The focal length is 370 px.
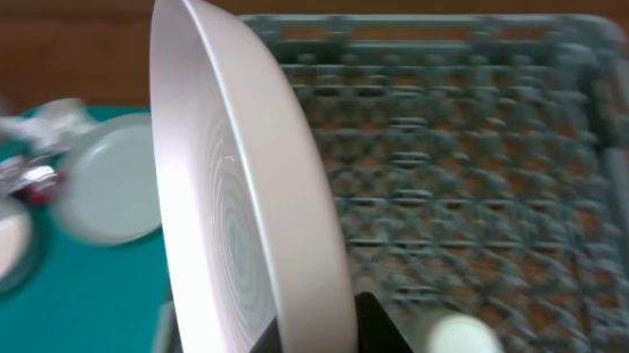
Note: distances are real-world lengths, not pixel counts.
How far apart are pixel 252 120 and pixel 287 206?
1.7 centimetres

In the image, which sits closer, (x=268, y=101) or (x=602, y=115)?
(x=268, y=101)

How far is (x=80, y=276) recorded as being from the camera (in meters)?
0.466

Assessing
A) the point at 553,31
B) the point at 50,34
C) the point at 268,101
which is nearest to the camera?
the point at 268,101

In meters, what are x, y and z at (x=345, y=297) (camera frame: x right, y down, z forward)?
(0.005, 0.021, 0.064)

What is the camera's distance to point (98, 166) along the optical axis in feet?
1.716

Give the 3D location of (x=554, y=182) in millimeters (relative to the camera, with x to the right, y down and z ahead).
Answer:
(297, 8, 442)

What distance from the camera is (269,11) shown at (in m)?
0.608

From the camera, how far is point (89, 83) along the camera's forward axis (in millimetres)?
594

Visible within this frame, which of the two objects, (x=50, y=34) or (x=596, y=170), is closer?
(x=596, y=170)

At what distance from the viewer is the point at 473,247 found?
16.66 inches

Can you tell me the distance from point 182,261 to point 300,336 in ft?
0.543

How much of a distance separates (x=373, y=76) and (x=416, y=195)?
0.186 meters

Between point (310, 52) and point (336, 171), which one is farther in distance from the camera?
point (310, 52)

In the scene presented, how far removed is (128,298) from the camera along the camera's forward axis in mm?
449

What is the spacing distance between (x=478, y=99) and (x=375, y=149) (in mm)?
157

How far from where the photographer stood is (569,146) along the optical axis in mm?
454

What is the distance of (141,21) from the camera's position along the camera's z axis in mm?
639

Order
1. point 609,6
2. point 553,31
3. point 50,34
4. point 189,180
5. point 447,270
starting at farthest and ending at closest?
point 50,34 > point 609,6 > point 553,31 > point 447,270 > point 189,180

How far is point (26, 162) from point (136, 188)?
0.435 ft

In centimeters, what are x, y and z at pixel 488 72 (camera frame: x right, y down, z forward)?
(24.2, -14.5, 50.2)

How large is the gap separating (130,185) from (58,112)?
146 mm

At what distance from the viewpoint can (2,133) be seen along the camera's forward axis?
0.523 meters
